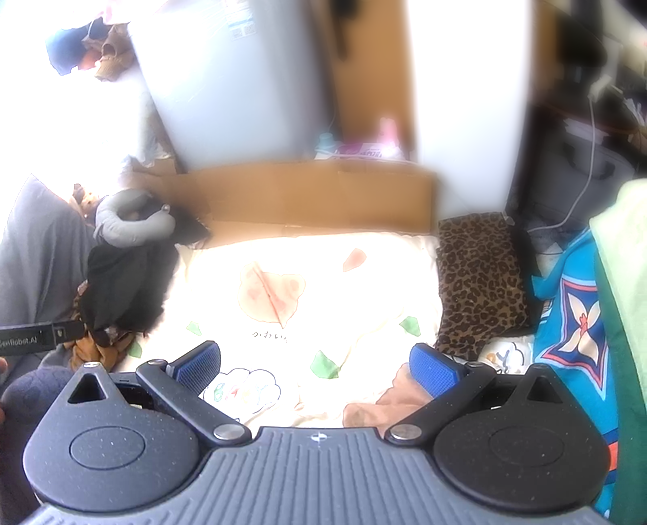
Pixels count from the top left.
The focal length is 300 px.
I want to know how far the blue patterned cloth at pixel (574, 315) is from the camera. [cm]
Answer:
Around 37.0 centimetres.
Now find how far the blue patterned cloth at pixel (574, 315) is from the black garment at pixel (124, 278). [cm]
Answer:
Around 105.1 centimetres.
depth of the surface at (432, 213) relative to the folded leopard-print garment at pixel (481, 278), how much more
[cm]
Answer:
Around 14.7 centimetres.
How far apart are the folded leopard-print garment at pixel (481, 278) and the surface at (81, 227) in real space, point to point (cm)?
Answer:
Around 114.1 centimetres.
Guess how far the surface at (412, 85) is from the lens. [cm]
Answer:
Around 73.8 centimetres.
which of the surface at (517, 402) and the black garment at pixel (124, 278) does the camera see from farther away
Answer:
The black garment at pixel (124, 278).
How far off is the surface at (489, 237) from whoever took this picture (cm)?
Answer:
Around 63.9 centimetres.
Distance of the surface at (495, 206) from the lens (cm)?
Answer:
Around 67.2 centimetres.
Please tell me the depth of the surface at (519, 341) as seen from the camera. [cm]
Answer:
Around 52.8 centimetres.
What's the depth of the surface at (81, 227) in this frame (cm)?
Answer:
Around 73.7 centimetres.
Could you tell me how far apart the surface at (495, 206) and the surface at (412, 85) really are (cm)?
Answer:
Around 43.4 centimetres.
